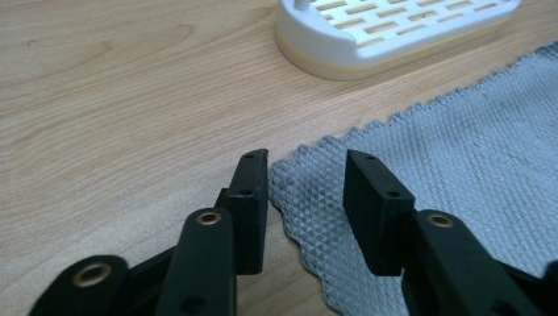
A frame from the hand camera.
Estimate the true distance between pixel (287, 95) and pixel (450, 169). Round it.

8 cm.

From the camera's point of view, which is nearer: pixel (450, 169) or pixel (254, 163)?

Pixel (254, 163).

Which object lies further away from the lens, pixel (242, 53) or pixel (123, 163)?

Pixel (242, 53).

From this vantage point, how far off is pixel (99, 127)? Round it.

12 cm.

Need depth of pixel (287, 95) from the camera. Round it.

14 cm.

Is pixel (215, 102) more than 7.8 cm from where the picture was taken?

Yes.

